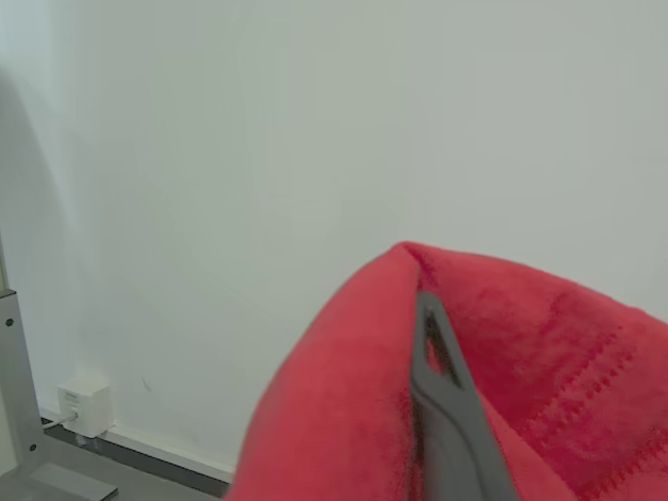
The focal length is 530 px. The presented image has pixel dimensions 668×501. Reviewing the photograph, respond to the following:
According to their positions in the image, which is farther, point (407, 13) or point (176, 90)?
point (176, 90)

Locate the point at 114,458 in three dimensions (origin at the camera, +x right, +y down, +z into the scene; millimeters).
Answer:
(-409, 392, 1016)

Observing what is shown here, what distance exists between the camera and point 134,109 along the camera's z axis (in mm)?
827

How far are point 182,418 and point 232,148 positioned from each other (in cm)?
47.9

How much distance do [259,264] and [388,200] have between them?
0.748 feet

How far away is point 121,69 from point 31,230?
0.384m

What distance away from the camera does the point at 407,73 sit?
0.603 m

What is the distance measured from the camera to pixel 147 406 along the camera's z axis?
96.4cm

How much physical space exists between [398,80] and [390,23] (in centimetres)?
6.2

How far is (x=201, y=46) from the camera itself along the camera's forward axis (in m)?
0.741

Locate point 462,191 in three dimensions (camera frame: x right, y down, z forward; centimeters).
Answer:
(15.0, -7.0, 59.7)

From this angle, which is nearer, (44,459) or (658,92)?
(658,92)

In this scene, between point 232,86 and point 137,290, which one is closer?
point 232,86

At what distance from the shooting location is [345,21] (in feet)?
2.061

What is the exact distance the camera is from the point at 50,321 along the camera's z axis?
1.054m

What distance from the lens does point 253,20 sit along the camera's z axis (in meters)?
0.692

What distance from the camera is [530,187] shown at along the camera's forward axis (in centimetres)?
55.7

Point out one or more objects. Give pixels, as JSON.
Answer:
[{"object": "red cloth", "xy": [322, 488]}]
